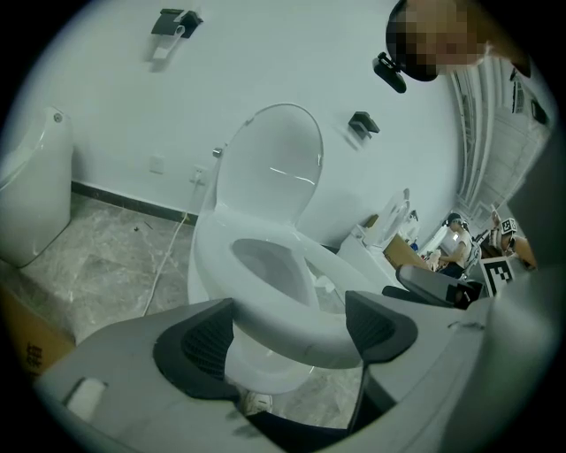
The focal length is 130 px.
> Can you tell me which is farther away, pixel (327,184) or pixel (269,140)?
Pixel (327,184).
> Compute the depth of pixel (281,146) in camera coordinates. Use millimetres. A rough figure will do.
396 millimeters.
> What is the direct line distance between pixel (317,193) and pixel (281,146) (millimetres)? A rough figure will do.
557 millimeters.
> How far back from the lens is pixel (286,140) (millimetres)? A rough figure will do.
391 millimeters.
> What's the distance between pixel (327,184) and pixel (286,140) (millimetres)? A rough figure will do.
563 millimeters.
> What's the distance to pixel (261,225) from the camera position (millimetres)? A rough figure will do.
467 millimeters.
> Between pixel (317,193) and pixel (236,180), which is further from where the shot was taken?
Pixel (317,193).
